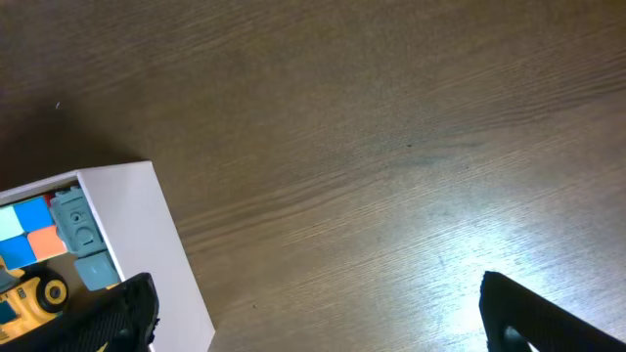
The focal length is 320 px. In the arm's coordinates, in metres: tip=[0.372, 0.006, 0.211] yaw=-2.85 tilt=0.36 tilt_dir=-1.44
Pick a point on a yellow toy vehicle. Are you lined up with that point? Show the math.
Yellow toy vehicle: pixel (33, 296)
Spot straight below the gripper: (298, 193)
Error right in the picture ≈ -0.232 m
Error up in the picture ≈ -0.085 m
Picture right, in the arm's axes = (cos(yaw), sin(yaw)) = (cos(-2.85), sin(-2.85)) = (-0.958, -0.287)
Picture up, in the arm's axes = (-sin(yaw), cos(yaw)) = (0.287, -0.958)
Move = error right · picture right + error up · picture up = -0.232 · (-0.958, -0.287) + (-0.085) · (0.287, -0.958) = (0.198, 0.148) m
Target = tip + move = (0.372, 0.006) + (0.198, 0.148) = (0.570, 0.154) m
Length of the move = √(0.198² + 0.148²) = 0.247 m
Lined up (within 0.02 m)? 0.247 ≥ 0.02, so no
